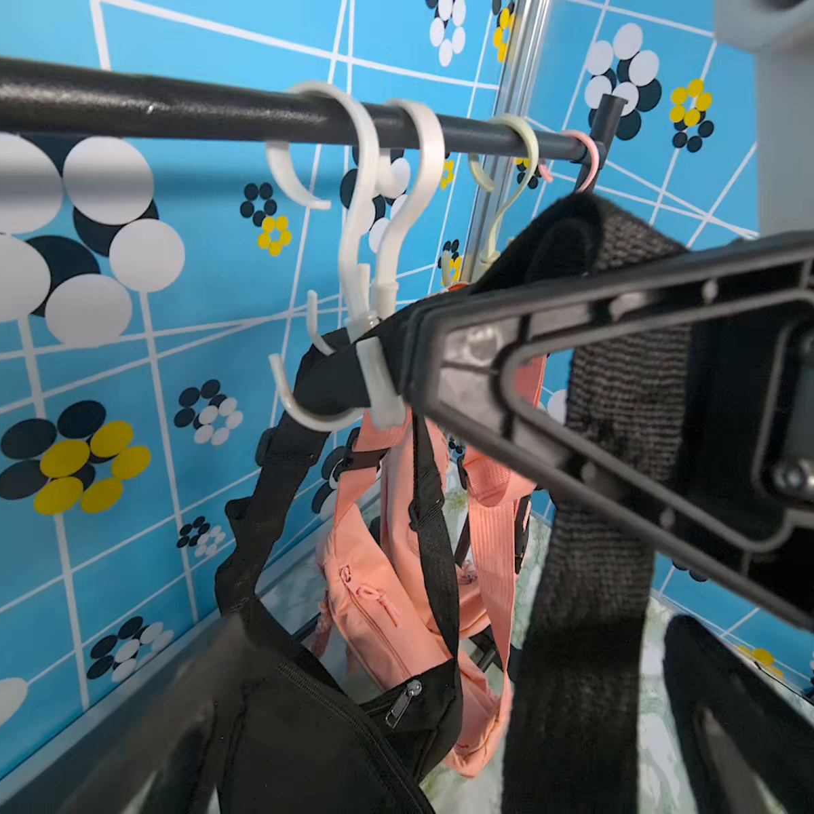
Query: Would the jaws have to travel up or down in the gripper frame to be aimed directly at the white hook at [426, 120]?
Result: Up.
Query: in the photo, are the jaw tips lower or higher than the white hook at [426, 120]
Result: Lower.
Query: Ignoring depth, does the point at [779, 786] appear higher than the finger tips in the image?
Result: No.
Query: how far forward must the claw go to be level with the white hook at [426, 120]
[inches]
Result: Approximately 6.6 inches.
